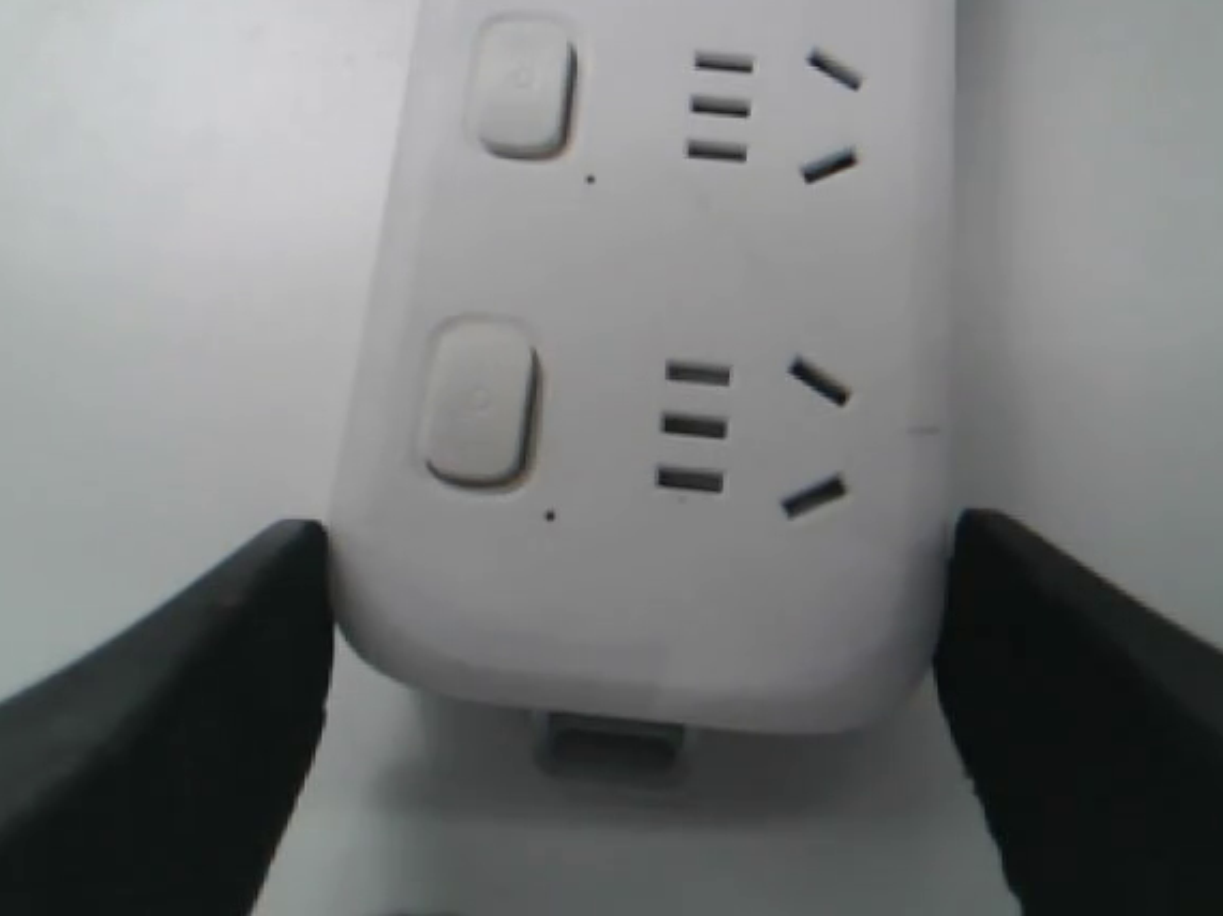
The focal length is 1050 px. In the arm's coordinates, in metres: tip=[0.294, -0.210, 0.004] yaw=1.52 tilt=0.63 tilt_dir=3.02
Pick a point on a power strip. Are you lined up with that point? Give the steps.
Power strip: pixel (642, 485)
Spot straight below the gripper: (641, 635)
Offset right in the picture ≈ -0.001 m
Offset up in the picture ≈ 0.014 m
Picture right, in the arm's axes = (cos(yaw), sin(yaw)) = (cos(1.52), sin(1.52)) = (0.051, 0.999)
Picture up, in the arm's axes = (-sin(yaw), cos(yaw)) = (-0.999, 0.051)
Move = offset right × picture right + offset up × picture up = -0.001 × (0.051, 0.999) + 0.014 × (-0.999, 0.051) = (-0.014, 0.000) m
Target = tip + move = (0.294, -0.210) + (-0.014, 0.000) = (0.280, -0.210) m
Length of the move = √((-0.014)² + 0.000²) = 0.014 m
Lined up (within 0.02 m)? 0.014 < 0.02, so yes
